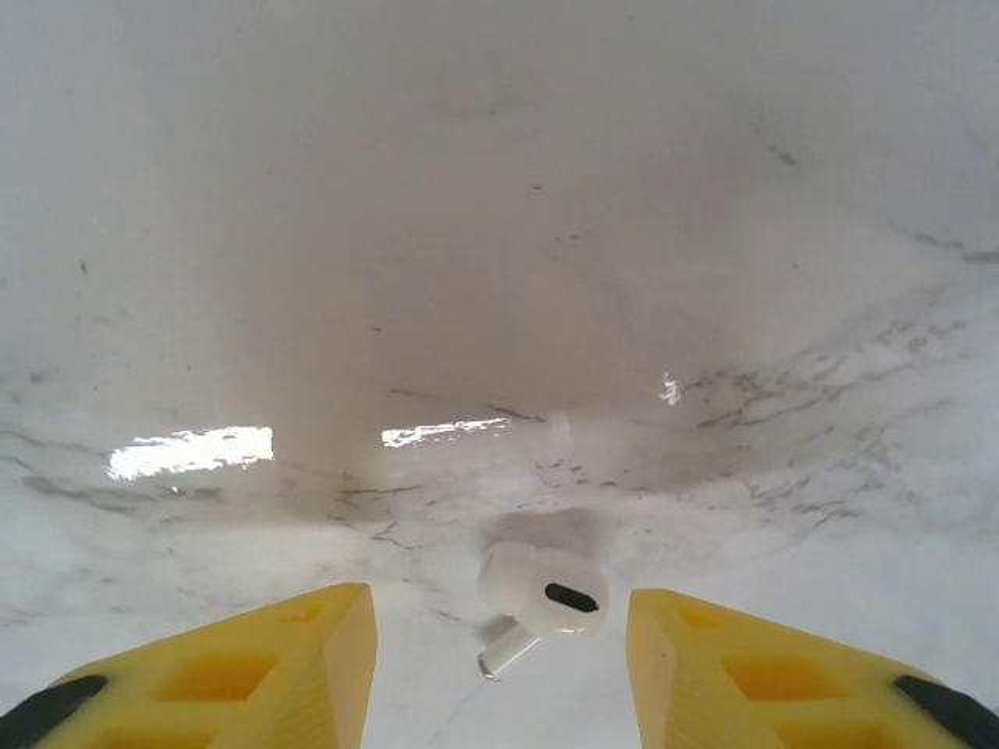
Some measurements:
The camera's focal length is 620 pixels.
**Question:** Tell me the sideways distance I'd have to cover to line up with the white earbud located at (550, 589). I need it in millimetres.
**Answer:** It's 8 millimeters right.

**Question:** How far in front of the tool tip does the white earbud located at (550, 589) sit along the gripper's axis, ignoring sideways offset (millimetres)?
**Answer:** Around 10 millimeters to go.

